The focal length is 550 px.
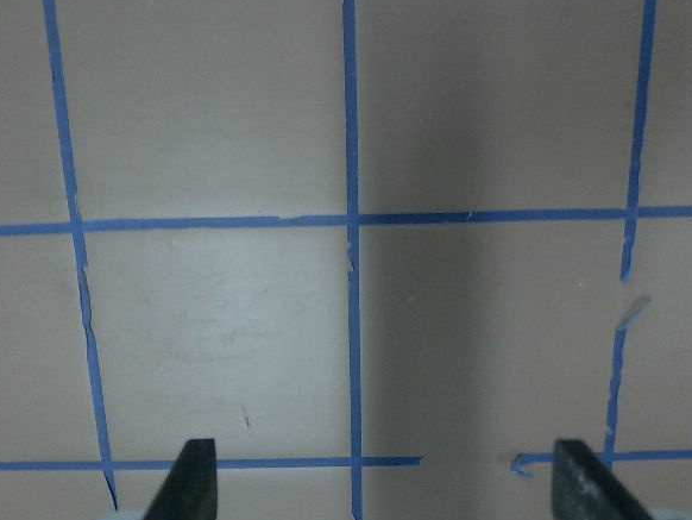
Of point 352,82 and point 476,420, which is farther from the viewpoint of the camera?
point 476,420

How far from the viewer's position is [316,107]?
0.45 m

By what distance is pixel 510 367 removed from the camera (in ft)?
1.67

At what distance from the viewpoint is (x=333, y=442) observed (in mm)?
528

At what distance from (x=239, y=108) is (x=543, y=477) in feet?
1.47

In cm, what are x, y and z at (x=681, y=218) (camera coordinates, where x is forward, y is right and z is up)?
(47.7, 29.0, 3.6)

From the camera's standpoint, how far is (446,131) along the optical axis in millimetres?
456

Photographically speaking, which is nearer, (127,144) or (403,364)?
(127,144)

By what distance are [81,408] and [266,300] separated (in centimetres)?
20.8

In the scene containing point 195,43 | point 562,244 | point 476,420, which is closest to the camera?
point 195,43

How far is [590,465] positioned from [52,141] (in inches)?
18.43

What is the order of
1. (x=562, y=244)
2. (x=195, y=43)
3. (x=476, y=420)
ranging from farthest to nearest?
(x=476, y=420), (x=562, y=244), (x=195, y=43)

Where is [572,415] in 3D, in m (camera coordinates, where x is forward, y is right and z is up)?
(0.523, 0.214, -0.147)

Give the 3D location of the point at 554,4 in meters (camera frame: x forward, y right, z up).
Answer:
(0.432, 0.165, 0.202)

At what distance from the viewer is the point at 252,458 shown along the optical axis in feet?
1.75

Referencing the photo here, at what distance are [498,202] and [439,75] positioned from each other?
0.12 meters

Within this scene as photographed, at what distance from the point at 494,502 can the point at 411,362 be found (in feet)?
0.57

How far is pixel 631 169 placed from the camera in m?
0.47

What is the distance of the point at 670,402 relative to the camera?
1.709 feet

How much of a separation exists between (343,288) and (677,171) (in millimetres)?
301

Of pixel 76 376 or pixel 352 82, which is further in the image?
pixel 76 376

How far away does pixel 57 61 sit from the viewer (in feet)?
1.44

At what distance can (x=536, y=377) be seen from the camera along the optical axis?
51.3cm
